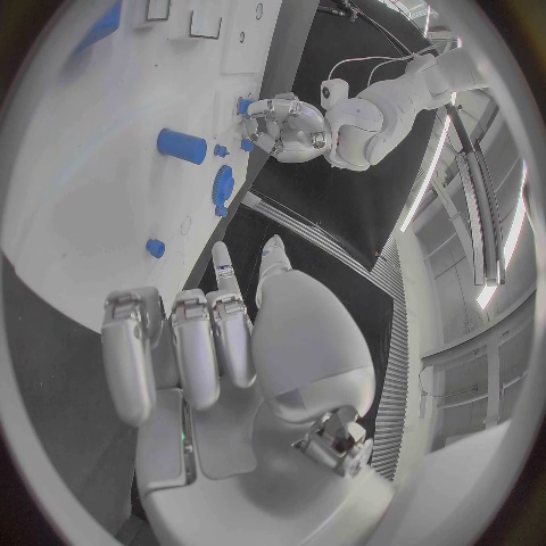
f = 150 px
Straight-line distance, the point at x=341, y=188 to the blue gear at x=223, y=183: 41.3 in.
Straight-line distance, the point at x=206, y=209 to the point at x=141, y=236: 6.0 in.
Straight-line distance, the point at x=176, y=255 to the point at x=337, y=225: 49.0 in.
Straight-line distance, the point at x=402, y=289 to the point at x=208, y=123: 82.6 in.
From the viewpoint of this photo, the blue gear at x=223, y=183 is 9.6 in away.
